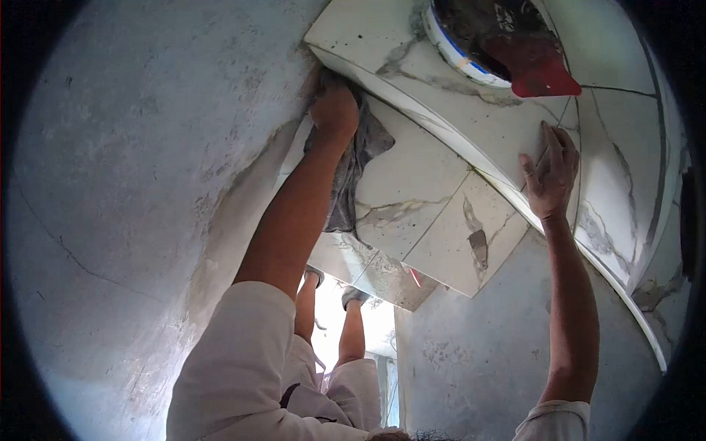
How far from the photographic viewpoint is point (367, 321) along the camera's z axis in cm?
267.0

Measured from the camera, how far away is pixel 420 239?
542 mm

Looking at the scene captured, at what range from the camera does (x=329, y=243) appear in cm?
81.5

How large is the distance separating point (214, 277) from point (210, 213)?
185 millimetres

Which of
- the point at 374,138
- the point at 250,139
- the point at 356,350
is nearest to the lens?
the point at 250,139

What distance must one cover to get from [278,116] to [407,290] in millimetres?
770

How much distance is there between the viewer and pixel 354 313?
1000 millimetres

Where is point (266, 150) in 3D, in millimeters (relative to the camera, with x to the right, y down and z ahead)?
(-145, -124, 347)

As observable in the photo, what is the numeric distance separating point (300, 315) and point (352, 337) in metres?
0.249

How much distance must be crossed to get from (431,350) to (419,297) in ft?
0.808

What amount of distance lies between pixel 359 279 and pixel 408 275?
7.45 inches

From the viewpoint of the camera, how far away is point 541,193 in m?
0.242

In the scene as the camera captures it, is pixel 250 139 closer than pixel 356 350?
Yes

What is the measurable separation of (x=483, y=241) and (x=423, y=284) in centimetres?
37.1

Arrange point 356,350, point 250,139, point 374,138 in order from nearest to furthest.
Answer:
point 250,139, point 374,138, point 356,350

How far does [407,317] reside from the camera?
37.41 inches

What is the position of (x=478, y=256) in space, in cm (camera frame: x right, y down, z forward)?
(34.6, 8.7, 54.9)

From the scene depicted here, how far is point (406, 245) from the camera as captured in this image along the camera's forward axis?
1.806 feet

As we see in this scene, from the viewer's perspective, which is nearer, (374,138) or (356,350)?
(374,138)

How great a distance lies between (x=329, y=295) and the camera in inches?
89.57

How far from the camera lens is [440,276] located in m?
0.588

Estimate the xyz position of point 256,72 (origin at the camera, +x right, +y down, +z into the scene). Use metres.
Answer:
(-0.100, -0.158, 0.180)
